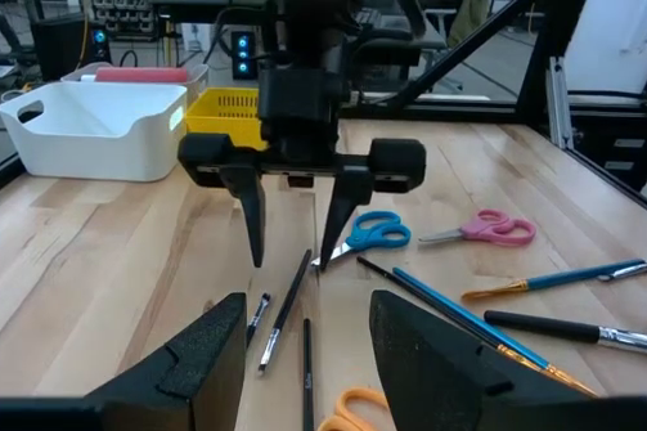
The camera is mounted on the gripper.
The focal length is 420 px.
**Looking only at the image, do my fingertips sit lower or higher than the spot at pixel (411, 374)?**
In the image, the fingertips appear higher than the spot at pixel (411, 374).

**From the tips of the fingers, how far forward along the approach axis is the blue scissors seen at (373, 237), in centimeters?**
27.2 centimeters more.

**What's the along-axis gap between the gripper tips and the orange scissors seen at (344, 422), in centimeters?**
Roughly 8.7 centimeters ahead of the tips.

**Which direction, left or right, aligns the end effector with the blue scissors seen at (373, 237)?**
I'm going with right.

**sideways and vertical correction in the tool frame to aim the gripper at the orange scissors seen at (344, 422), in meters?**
It's 0.030 meters to the right and 0.122 meters down.

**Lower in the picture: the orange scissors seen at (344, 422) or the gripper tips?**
The orange scissors seen at (344, 422) is lower in the picture.

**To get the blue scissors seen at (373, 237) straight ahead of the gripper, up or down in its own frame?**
In the gripper's frame, the vertical direction toward the blue scissors seen at (373, 237) is down.

